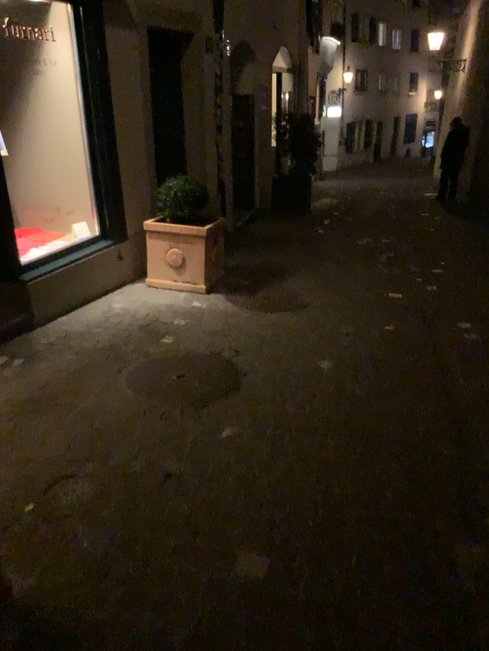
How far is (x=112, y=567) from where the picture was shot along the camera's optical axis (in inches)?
69.5

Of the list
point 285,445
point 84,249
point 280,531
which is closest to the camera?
point 280,531

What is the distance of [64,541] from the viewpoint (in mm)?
1880

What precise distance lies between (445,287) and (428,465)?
111 inches

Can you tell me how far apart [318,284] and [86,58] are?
2.57m

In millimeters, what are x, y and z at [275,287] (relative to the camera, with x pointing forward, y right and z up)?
(4695, 273, 268)

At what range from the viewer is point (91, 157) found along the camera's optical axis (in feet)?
14.2

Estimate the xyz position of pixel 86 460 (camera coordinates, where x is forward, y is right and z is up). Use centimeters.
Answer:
(232, -67, -61)

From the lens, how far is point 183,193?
4.48 metres

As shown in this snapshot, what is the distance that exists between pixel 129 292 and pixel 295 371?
1.88 meters

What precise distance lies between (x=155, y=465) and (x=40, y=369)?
1.20 m

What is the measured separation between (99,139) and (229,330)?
6.23 ft

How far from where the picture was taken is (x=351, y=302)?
4.34 meters

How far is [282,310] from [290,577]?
8.46 feet

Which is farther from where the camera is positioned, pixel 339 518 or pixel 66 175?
pixel 66 175

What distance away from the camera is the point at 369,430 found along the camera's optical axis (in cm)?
258

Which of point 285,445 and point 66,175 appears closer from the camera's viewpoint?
point 285,445

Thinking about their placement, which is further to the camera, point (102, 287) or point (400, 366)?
point (102, 287)

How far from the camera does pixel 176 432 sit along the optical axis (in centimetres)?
255

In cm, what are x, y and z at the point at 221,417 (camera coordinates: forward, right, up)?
(269, -11, -49)

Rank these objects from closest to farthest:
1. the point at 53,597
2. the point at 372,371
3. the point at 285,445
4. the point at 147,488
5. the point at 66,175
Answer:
1. the point at 53,597
2. the point at 147,488
3. the point at 285,445
4. the point at 372,371
5. the point at 66,175

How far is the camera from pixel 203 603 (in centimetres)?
165

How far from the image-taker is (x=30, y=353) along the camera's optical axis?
3.33 metres
